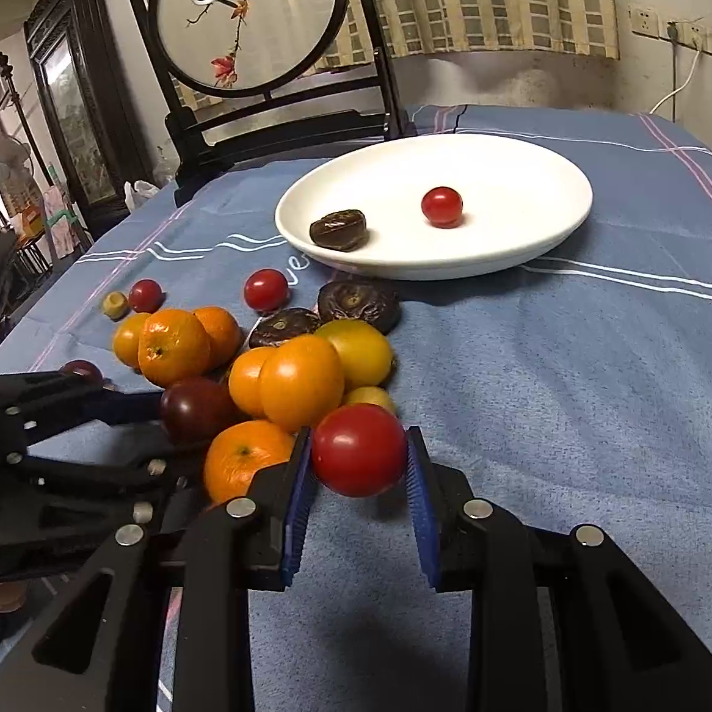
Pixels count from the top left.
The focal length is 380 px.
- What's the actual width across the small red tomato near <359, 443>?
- 2.8 cm
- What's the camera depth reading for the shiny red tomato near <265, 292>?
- 23.8 cm
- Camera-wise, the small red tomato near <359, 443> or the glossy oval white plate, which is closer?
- The small red tomato
